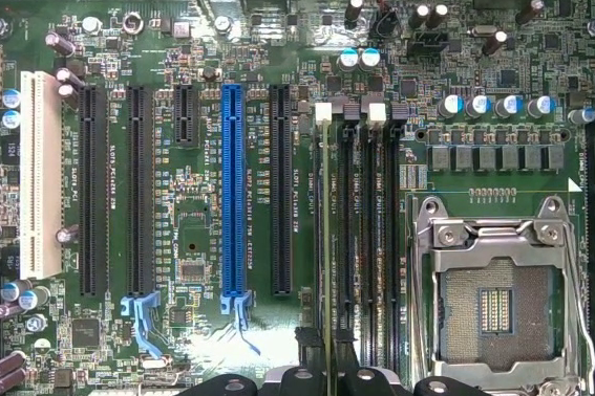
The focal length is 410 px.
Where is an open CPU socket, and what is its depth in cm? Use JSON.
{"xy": [495, 300], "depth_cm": 18.3}
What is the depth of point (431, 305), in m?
0.183
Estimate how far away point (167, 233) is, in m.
0.182
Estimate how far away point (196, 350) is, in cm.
18.2
